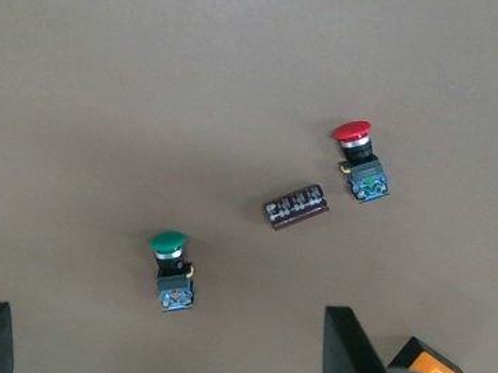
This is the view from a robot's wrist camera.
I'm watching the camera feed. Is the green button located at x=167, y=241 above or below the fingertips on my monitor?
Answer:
above
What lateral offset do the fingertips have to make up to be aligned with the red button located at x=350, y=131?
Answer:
0.16 m to the right
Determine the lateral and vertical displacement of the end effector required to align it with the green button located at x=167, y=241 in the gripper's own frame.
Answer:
0.03 m to the left and 0.11 m down
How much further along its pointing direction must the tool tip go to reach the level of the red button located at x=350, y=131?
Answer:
0.38 m
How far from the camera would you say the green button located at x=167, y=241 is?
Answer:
0.56 m
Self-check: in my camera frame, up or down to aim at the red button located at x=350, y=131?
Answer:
up
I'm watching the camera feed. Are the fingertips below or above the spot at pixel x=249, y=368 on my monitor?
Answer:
above
